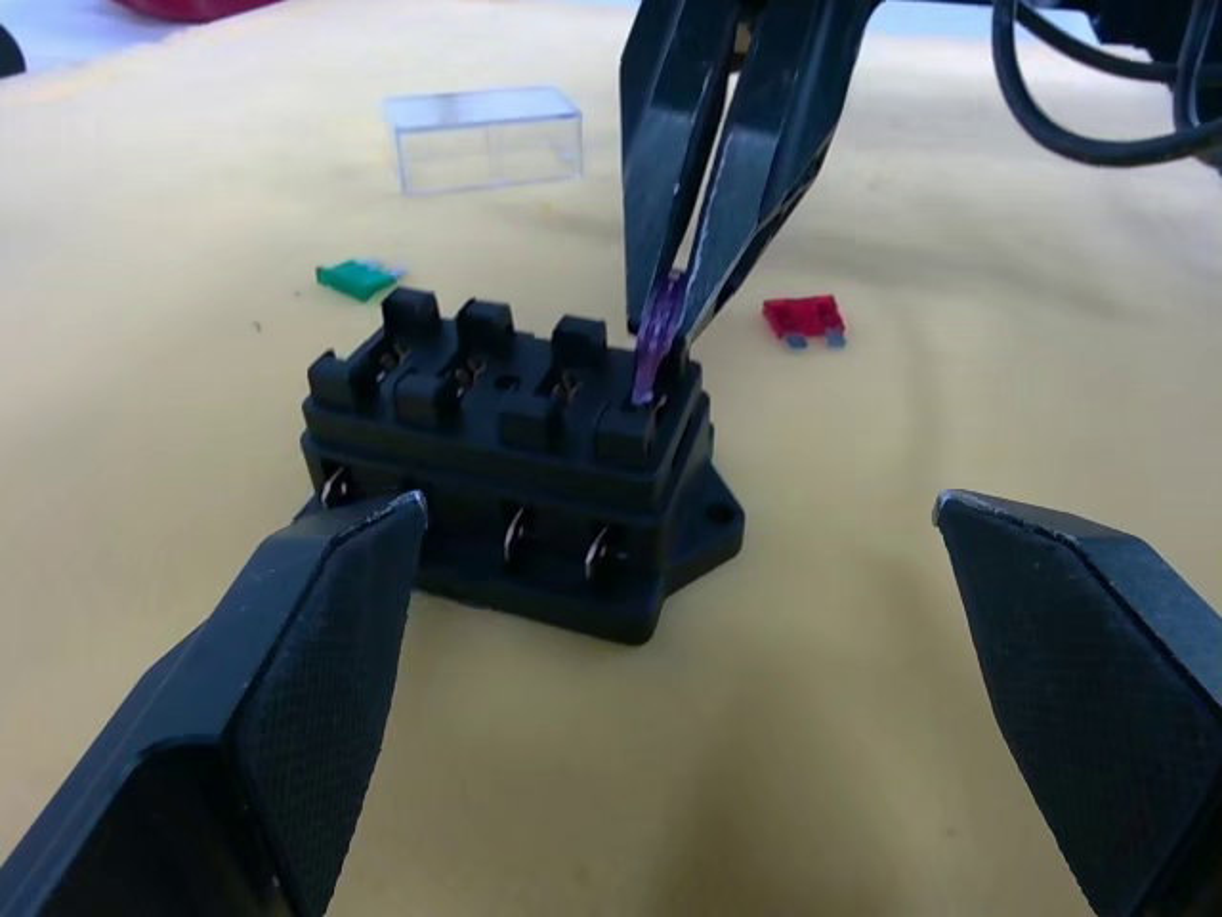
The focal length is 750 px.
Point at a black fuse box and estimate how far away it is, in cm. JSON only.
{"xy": [579, 505], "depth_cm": 12.4}
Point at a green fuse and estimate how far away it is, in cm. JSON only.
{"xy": [354, 277], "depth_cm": 22.2}
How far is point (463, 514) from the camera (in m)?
0.133
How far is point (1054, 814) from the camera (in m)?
0.074
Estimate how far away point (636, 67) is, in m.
0.115
